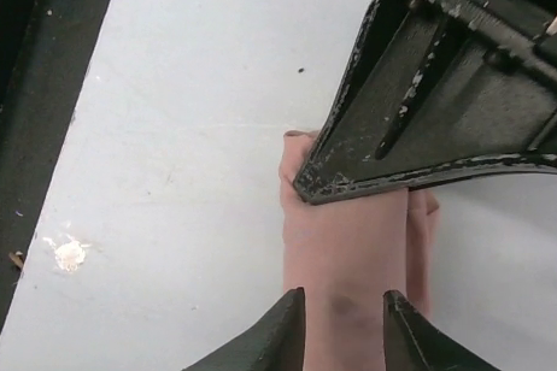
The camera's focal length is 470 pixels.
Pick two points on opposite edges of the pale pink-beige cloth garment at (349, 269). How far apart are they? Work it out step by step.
Physical size ≈ 6.1 cm
Endpoints: (283, 264), (428, 275)
Apparent size = sqrt((428 - 283)^2 + (275 - 264)^2) = 145 px
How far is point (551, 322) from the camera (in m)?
0.224
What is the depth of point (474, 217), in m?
0.211
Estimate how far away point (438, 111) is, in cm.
14.4
